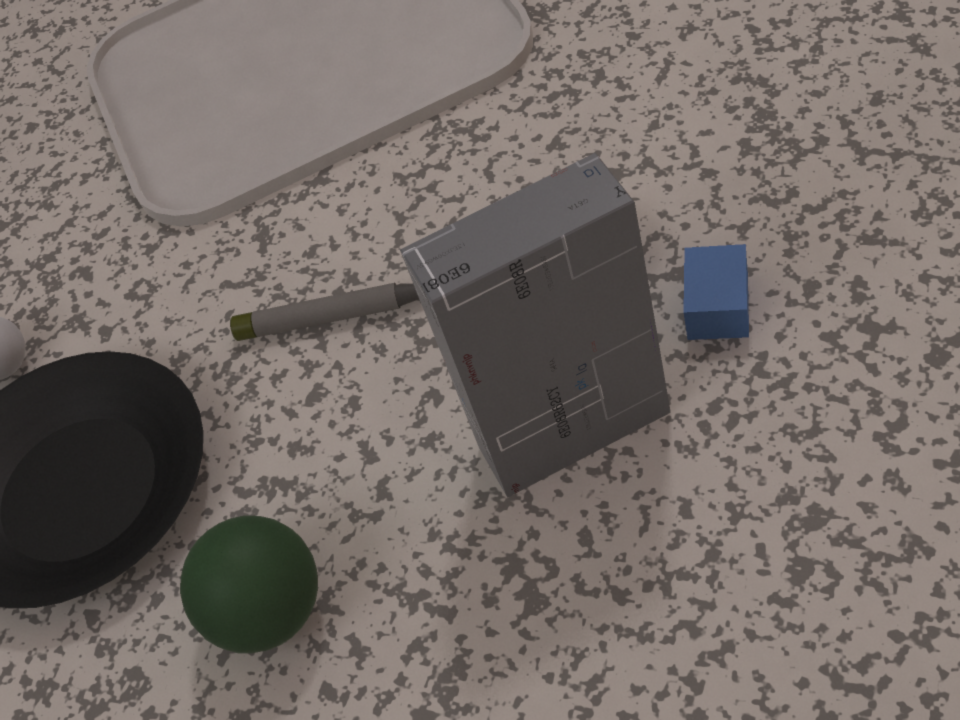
Which is further into the scene, the ball at pixel (249, 584) or the marker at pixel (322, 310)?
1: the ball 2: the marker
Answer:
2
Tell me the distance between the camera and the plate at pixel (90, 472).
1: 424 millimeters 2: 742 millimeters 3: 243 millimeters
Answer:
2
What distance separates the block at pixel (716, 292) from the camera?
1: 1037 millimeters 2: 468 millimeters 3: 1543 millimeters 4: 697 millimeters
Answer:
4
I'd like to know which is nearer the camera: point (910, 158) or point (509, 400).
1: point (509, 400) 2: point (910, 158)
Answer:
1
